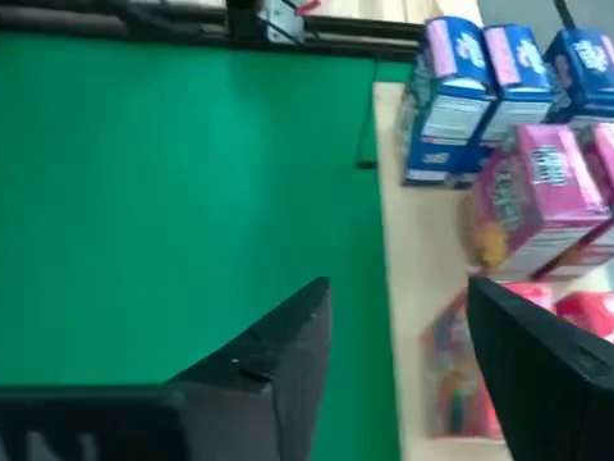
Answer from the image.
To put the pink Raisin Bran box at x=539, y=204 dead centre, is aiming the camera a bit more to the left the correct fix?
(A) no
(B) yes
=> (A) no
The blue box at x=447, y=97 sits toward which compass direction, east or west, if this photo was taken with the camera level and looking north?
(A) west
(B) east
=> (B) east
